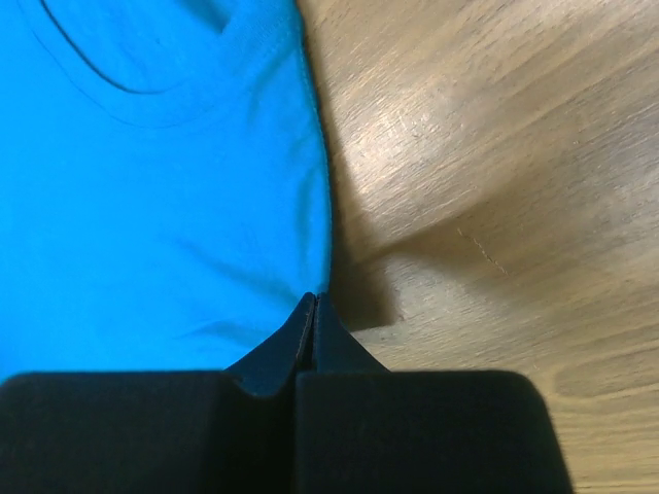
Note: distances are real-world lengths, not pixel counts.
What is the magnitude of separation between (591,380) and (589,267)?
0.04 m

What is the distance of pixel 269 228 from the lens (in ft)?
0.59

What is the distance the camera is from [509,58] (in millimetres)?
115

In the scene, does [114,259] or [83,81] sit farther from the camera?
[114,259]

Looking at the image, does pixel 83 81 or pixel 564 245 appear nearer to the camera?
pixel 564 245

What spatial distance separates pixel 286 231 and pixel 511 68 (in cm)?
10.2

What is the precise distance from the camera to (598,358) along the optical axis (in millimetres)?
135

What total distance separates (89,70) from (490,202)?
0.20 metres

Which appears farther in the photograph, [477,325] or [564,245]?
[477,325]

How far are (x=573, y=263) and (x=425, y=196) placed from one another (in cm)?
5.2

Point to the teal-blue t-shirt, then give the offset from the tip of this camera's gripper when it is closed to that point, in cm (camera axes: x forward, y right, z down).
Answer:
(154, 185), offset (5.7, -8.5, -5.2)

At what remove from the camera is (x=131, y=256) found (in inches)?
9.52

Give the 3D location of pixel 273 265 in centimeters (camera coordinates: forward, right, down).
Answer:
(18.7, -2.7, 0.7)

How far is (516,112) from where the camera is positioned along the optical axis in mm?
119

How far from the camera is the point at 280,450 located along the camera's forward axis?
0.182ft

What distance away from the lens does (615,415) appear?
140 millimetres

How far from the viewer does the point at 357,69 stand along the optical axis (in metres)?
0.14

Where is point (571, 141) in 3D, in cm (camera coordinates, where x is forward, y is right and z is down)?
(11.5, 6.9, -3.1)
